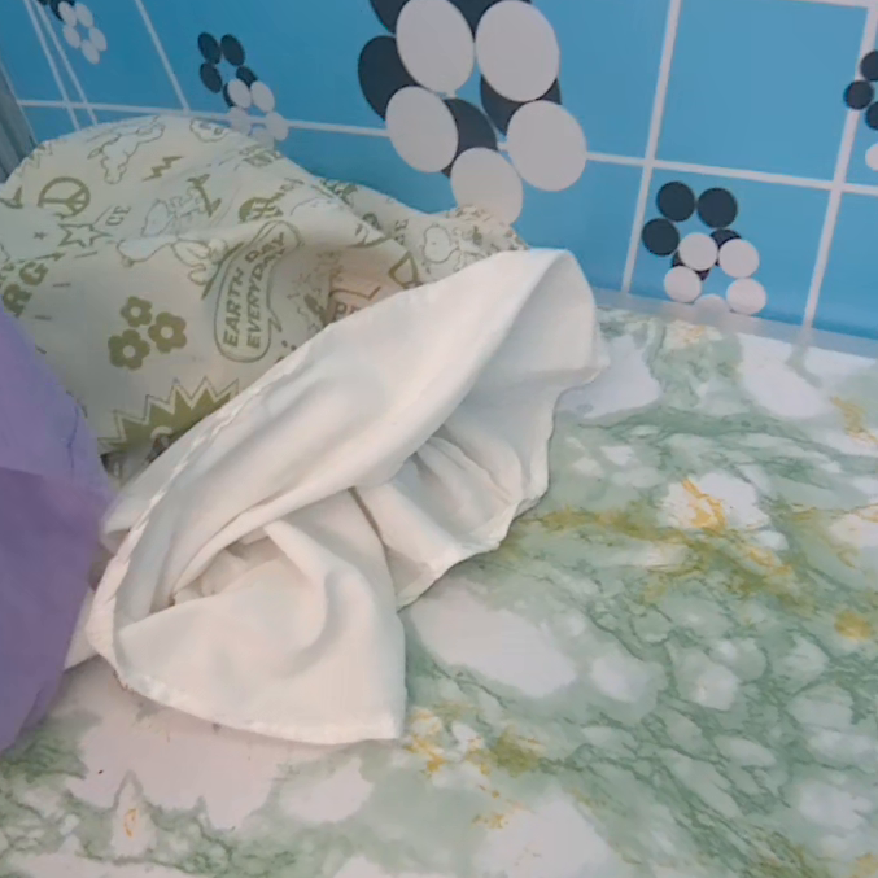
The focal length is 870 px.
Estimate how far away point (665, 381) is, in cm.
50.4
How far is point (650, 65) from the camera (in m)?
0.496
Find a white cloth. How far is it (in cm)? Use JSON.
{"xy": [365, 468], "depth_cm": 39.5}
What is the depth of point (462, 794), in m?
0.364
